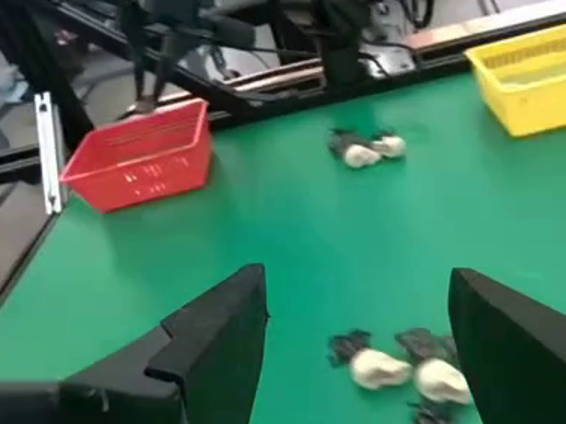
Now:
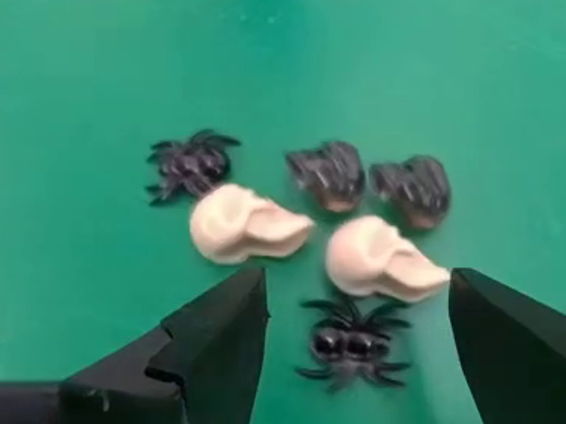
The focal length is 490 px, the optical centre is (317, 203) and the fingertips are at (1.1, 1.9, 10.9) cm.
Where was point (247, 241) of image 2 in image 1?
[380, 373]
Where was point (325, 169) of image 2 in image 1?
[414, 339]
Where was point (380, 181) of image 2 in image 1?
[442, 344]
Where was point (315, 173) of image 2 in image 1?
[409, 341]
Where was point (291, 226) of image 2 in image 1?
[399, 364]
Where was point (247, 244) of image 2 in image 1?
[380, 375]
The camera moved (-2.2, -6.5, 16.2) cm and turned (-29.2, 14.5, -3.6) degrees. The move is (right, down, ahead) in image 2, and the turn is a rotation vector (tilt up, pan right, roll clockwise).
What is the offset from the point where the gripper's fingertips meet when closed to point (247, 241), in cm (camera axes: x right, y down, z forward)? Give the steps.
In image 1: (380, 373)
Lens distortion: small
Corrected for the turn = (380, 373) rotated by (29.2, -14.5, 3.6) degrees = (250, 114)
Disparity in y = 114 − 241 = -127 px
Pixels from centre = 114 − 203 = -89 px
Depth = (focal length × move down − pixels from centre × move ahead) ÷ disparity = (490 × (-6.5) − (-89) × 16.2) ÷ (-127) = (-3185 − (-1441.8)) ÷ (-127) = -1743.2 ÷ (-127) = 13.7 cm
Right of the camera = (x − centre x) × depth ÷ focal length = (247 − 317) × 13.7 ÷ 490 = -2.0 cm
Down from the camera = (y − centre y) × depth ÷ focal length = (241 − 203) × 13.7 ÷ 490 = 1.1 cm
From the fingertips = (right, down, depth) − fingertips = (-2.0, 1.1, 13.7) − (1.1, 1.9, 10.9) = (-3.1, -0.8, 2.8) cm
Between the fingers? no
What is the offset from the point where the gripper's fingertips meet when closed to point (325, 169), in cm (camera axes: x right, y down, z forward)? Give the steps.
In image 1: (414, 339)
Lens distortion: small
Corrected for the turn = (414, 339) rotated by (29.2, -14.5, 3.6) degrees = (285, 84)
Disparity in y = 84 − 169 = -85 px
Pixels from centre = 84 − 203 = -119 px
Depth = (focal length × move down − pixels from centre × move ahead) ÷ disparity = (490 × (-6.5) − (-119) × 16.2) ÷ (-85) = (-3185 − (-1927.8)) ÷ (-85) = -1257.2 ÷ (-85) = 14.8 cm
Right of the camera = (x − centre x) × depth ÷ focal length = (325 − 317) × 14.8 ÷ 490 = 0.2 cm
Down from the camera = (y − centre y) × depth ÷ focal length = (169 − 203) × 14.8 ÷ 490 = -1.0 cm
From the fingertips = (right, down, depth) − fingertips = (0.2, -1.0, 14.8) − (1.1, 1.9, 10.9) = (-0.9, -2.9, 3.9) cm
Between the fingers? no
